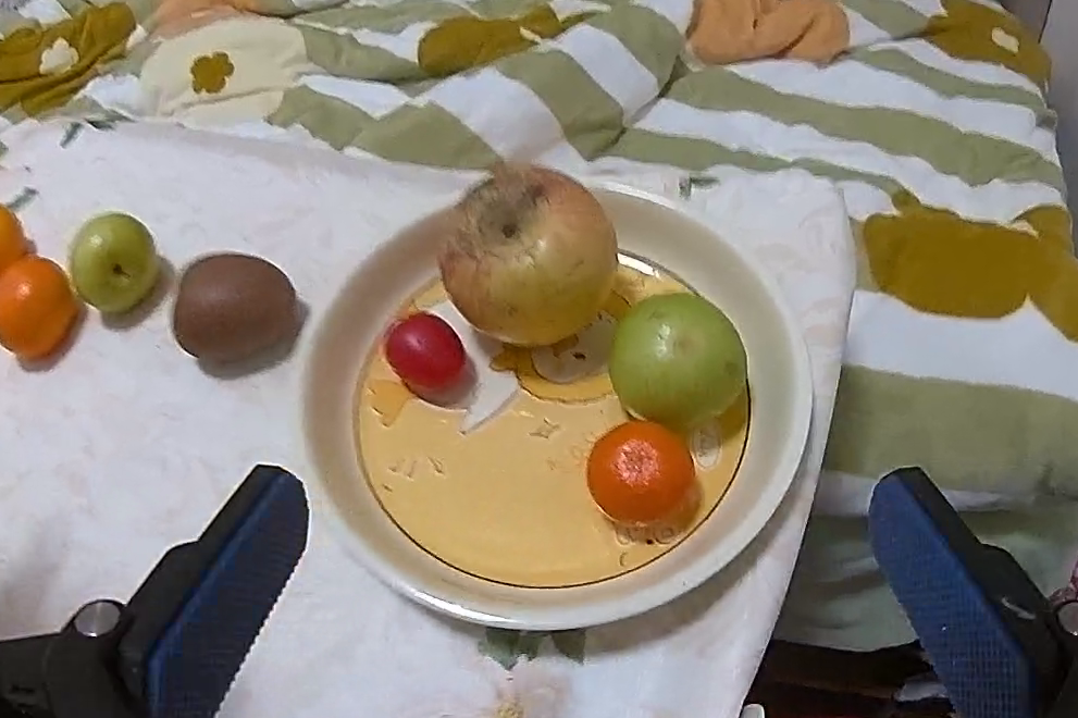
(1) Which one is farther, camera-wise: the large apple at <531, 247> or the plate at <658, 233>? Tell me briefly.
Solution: The plate, by depth.
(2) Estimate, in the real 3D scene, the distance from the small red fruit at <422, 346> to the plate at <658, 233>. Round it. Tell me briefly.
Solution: approx 12 cm
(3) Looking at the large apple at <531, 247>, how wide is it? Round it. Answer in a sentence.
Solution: I'd estimate 7 cm.
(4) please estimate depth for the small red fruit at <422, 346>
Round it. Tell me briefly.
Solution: Looks like 26 cm.
